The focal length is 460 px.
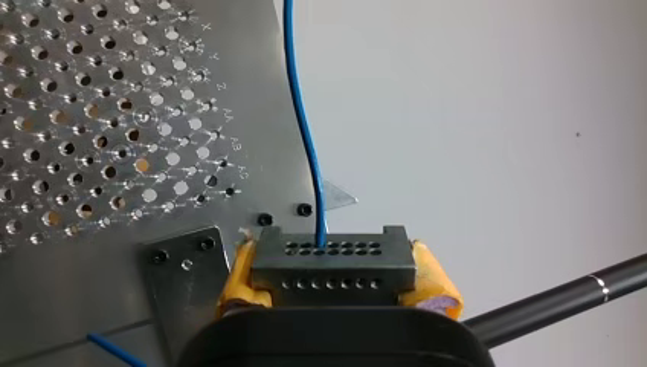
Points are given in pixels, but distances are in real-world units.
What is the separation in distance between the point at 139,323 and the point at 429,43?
0.301 metres

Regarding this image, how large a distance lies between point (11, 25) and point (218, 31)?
124 mm

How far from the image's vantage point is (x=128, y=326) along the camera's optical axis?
0.300 metres

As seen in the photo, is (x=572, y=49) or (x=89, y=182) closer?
(x=89, y=182)

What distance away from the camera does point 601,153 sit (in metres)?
0.441

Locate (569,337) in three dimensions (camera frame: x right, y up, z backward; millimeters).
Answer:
(230, -132, -434)

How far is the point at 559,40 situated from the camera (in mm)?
414

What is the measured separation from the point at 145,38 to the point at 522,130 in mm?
315

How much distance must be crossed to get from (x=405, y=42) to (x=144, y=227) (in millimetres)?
241

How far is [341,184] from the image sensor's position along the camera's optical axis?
37.1cm

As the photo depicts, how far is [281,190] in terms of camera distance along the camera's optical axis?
1.069 feet

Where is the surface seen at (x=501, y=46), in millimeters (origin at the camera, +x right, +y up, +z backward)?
(151, 128, -396)

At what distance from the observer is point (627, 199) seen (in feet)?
1.493

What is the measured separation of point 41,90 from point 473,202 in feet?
1.099

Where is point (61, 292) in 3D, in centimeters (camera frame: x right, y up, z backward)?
(-16.5, -6.0, -28.9)

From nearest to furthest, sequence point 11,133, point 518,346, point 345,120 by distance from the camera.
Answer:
point 11,133
point 345,120
point 518,346

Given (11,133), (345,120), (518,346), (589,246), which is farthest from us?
(589,246)

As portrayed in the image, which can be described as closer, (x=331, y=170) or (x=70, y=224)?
(x=70, y=224)

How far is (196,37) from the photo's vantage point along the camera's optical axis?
0.308 metres

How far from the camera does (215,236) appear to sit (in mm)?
311

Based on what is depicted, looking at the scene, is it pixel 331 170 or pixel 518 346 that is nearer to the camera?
pixel 331 170

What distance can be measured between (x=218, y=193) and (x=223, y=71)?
0.083 m

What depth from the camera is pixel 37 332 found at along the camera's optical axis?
286 mm
